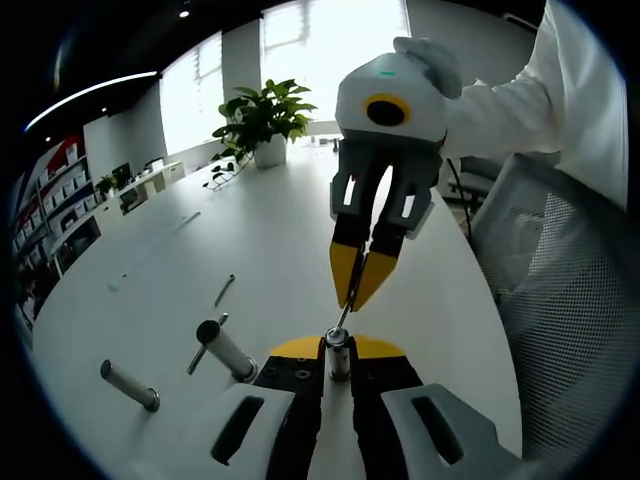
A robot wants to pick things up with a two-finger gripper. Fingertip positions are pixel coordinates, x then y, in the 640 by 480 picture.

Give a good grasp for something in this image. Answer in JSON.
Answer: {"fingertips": [[201, 391], [252, 331]]}

